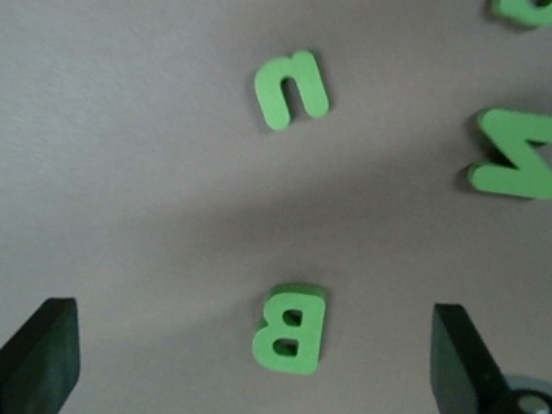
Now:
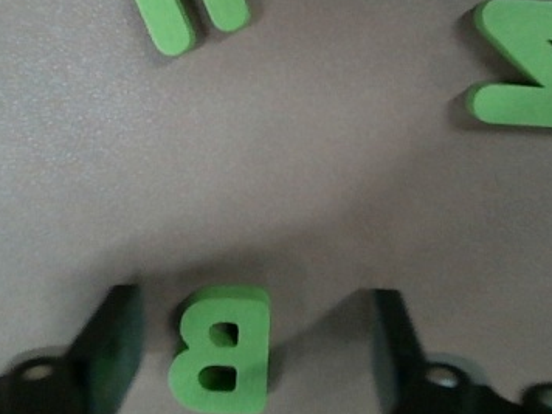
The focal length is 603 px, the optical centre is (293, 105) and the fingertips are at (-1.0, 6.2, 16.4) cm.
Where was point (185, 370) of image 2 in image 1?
[263, 340]
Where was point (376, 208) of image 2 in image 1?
[401, 240]
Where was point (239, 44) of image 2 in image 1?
[318, 124]
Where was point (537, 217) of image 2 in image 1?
[509, 255]
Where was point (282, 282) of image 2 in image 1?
[334, 285]
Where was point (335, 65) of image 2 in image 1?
[382, 143]
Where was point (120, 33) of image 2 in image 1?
[242, 111]
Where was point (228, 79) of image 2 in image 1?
[308, 147]
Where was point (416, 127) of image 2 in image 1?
[432, 188]
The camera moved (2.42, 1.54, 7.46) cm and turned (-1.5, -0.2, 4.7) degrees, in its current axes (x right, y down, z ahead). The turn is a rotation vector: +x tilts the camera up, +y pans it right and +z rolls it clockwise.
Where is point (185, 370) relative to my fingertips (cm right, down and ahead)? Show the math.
Match in image 1: (263, 340)
Lens distortion: small
Without the rotation = (263, 340) rotated by (1.5, 0.2, -4.7) degrees = (284, 324)
Parallax in x = 284 - 185 = 99 px
Pixels from centre = 284 - 293 = -9 px
Depth = (focal length * move right - pixels from centre * move ahead) / parallax = (603 * 2.42 - (-9) * 7.46) / 99 = (1459.26 - (-67.14)) / 99 = 1526.4 / 99 = 15.4 cm
Right of the camera = (x - centre x) * depth / focal length = (185 - 293) * 15.4 / 603 = -2.8 cm
Down from the camera = (y - centre y) * depth / focal length = (370 - 105) * 15.4 / 603 = 6.8 cm
Offset = (right, down, depth) - fingertips = (-2.8, 6.8, 15.4) - (-1.0, 6.2, 16.4) = (-1.8, 0.6, -1.0) cm
Between the fingers? yes
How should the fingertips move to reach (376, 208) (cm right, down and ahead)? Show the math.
Match in image 1: (401, 240)
Lens distortion: small
Without the rotation = (401, 240) rotated by (1.5, 0.2, -4.7) degrees = (413, 214)
Parallax in x = 413 - 376 = 37 px
Pixels from centre = 413 - 293 = 120 px
Depth = (focal length * move right - pixels from centre * move ahead) / parallax = (603 * 2.42 - 120 * 7.46) / 37 = (1459.26 - 895.2) / 37 = 564.06 / 37 = 15.2 cm
Right of the camera = (x - centre x) * depth / focal length = (376 - 293) * 15.2 / 603 = 2.1 cm
Down from the camera = (y - centre y) * depth / focal length = (208 - 105) * 15.2 / 603 = 2.6 cm
Offset = (right, down, depth) - fingertips = (2.1, 2.6, 15.2) - (-1.0, 6.2, 16.4) = (3.1, -3.6, -1.2) cm
Between the fingers? no
